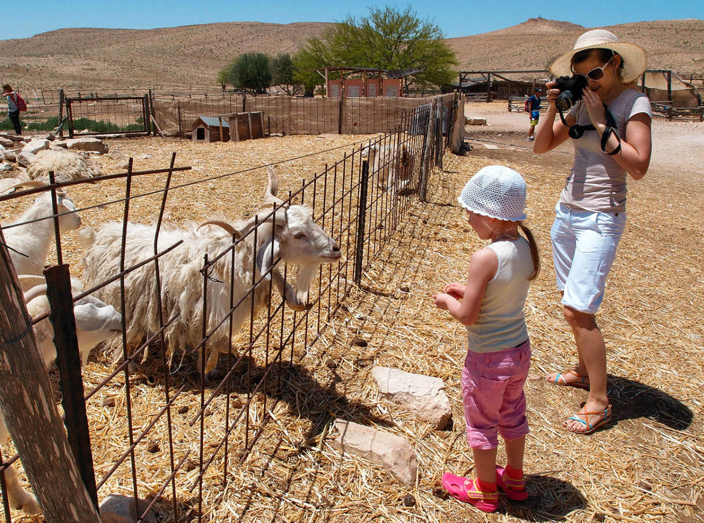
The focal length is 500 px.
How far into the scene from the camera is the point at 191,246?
11.8 feet

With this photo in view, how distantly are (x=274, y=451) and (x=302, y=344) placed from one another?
124 cm

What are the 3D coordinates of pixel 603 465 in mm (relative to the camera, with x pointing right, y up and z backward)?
(1484, -1202, -2977)

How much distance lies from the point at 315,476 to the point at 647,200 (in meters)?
9.20

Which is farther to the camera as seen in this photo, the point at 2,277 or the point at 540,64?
the point at 540,64

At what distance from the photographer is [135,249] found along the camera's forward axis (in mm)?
3803

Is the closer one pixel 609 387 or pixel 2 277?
pixel 2 277

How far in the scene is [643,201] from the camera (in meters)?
9.48

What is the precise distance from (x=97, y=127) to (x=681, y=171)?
1775 cm

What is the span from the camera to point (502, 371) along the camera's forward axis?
2.38 meters

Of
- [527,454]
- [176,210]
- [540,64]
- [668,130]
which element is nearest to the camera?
[527,454]

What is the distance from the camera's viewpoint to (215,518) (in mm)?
2467

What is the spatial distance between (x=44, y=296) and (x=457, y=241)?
5241 millimetres

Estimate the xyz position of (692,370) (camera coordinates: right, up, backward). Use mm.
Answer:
(2689, -857, -3984)

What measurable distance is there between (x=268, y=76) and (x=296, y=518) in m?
54.7

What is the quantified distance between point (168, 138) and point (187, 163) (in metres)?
6.13

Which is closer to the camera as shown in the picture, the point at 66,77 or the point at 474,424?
the point at 474,424

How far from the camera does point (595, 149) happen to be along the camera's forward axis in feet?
9.93

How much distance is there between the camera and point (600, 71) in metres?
2.94

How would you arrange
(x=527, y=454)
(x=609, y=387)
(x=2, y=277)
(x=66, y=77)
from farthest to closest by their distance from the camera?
(x=66, y=77)
(x=609, y=387)
(x=527, y=454)
(x=2, y=277)

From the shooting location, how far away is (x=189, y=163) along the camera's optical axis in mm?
10758

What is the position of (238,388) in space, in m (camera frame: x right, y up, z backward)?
(-0.79, -0.89, -3.53)

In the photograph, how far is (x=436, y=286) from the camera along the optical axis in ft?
17.6
